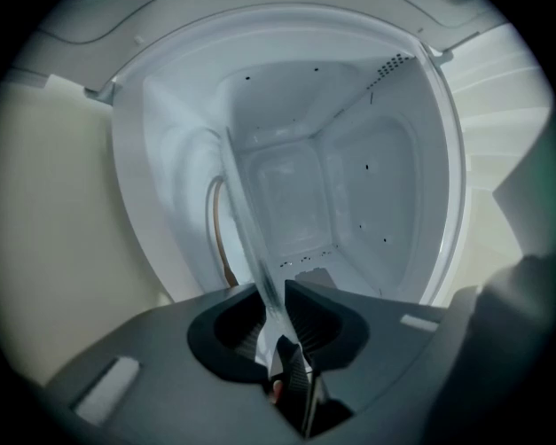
- Point (342, 205) vs the back wall near (287, 193), which is nearer the lens?
= point (342, 205)
- Quick sanity check: point (347, 122) more than 0.1 metres out from the camera? (Y/N)
= Y.
- What's the depth of point (373, 204) in this frame in m? No need to be exact. Number only.
= 0.17
- Estimate how far from the lens point (387, 211) is. I need it in m. No need to be exact. Number only.
= 0.14
- Does point (371, 141) fall at a range of less than 0.26 metres from the camera? (Y/N)
= Y.
- dist the back wall near (287, 193) to point (371, 141) in m? No need to be exact. Number only.
= 0.19
- Find out if point (379, 213) is farther than 0.1 metres from the camera
(Y/N)
= Y.
